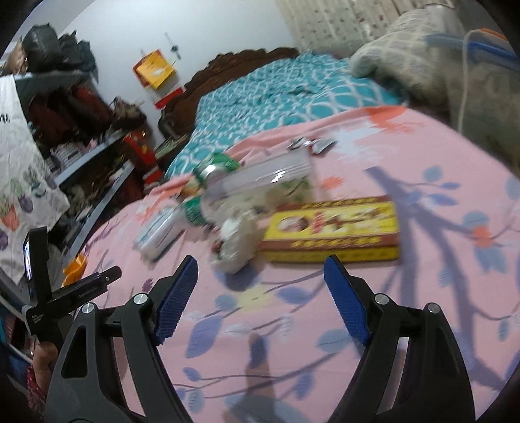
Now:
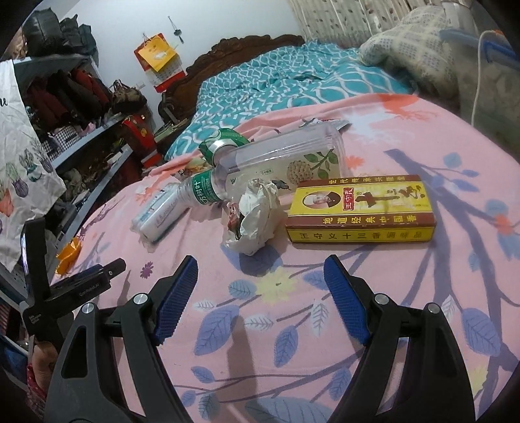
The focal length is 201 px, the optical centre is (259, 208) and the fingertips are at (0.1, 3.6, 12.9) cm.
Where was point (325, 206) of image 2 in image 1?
[296, 229]
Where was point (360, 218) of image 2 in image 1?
[326, 241]
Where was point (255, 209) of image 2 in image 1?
[233, 235]
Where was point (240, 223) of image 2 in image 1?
[220, 247]
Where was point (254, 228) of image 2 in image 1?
[233, 252]
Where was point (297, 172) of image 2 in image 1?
[274, 199]
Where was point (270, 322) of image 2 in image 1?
[248, 331]
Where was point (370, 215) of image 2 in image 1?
[335, 238]
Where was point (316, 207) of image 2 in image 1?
[288, 231]
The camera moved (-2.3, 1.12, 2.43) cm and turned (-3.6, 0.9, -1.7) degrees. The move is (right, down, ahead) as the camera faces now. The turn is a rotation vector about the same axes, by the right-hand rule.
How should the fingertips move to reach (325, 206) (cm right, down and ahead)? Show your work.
Match in image 1: (296, 229)
Lens distortion: small
With the camera's turn undone = (296, 229) rotated by (3.6, -0.9, 1.7) degrees = (292, 217)
Disparity in x = 292 - 325 = -33 px
Pixels from centre = 292 - 259 = 33 px
Depth = (focal length * move right - pixels from centre * move ahead) / disparity = (201 * (-2.3) - 33 * 2.43) / (-33) = (-462.3 - 80.19) / (-33) = -542.49 / (-33) = 16.4 cm
Right of the camera = (x - centre x) * depth / focal length = (325 - 259) * 16.4 / 201 = 5.4 cm
Down from the camera = (y - centre y) * depth / focal length = (206 - 208) * 16.4 / 201 = -0.2 cm
Offset = (right, down, depth) - fingertips = (5.4, -0.2, 16.4) - (0.1, 3.6, 12.9) = (5.3, -3.8, 3.5) cm
Between the fingers? no
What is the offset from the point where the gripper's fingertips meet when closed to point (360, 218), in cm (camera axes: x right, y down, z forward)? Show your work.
Match in image 1: (326, 241)
Lens distortion: too large to triangulate
Depth ≈ 13.5 cm
Right of the camera ≈ 7.4 cm
Down from the camera ≈ 0.7 cm
Offset = (right, down, depth) - fingertips = (7.4, 0.7, 13.5) - (0.1, 3.6, 12.9) = (7.3, -2.9, 0.6) cm
Between the fingers? no
